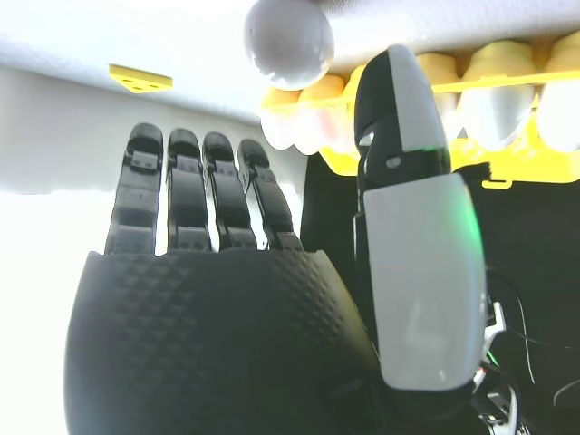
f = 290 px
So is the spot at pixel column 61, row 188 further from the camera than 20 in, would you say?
no
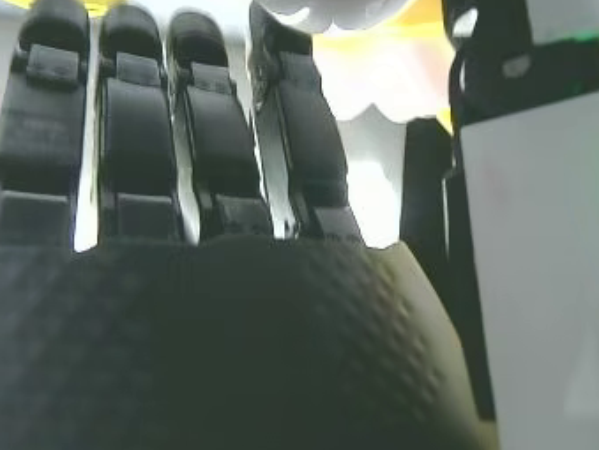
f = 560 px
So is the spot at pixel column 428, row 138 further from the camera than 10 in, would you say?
yes
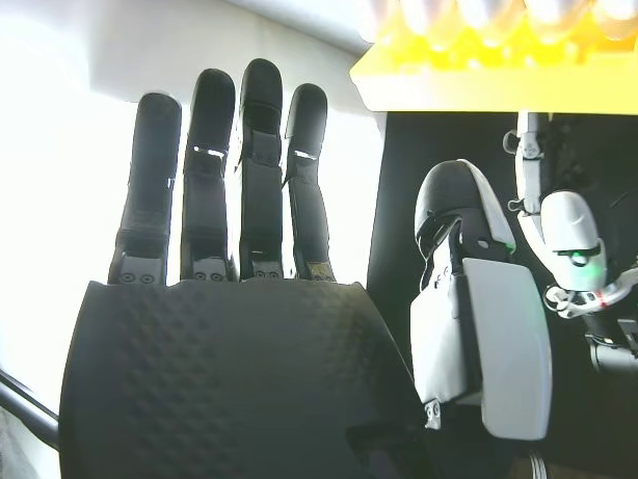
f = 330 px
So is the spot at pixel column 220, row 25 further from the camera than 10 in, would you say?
yes
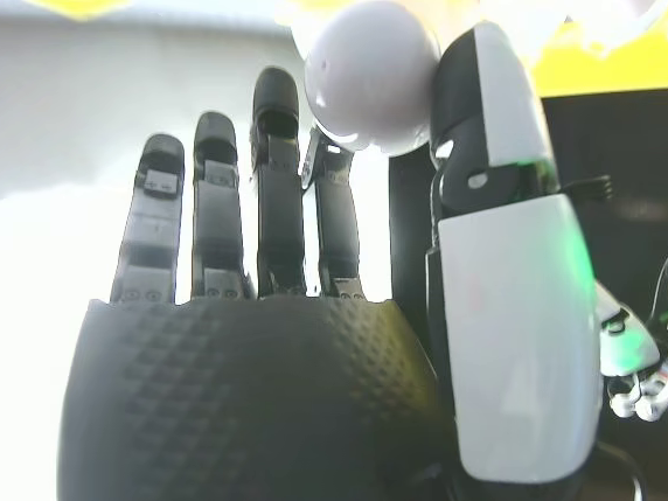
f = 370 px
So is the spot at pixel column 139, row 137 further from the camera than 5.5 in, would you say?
yes
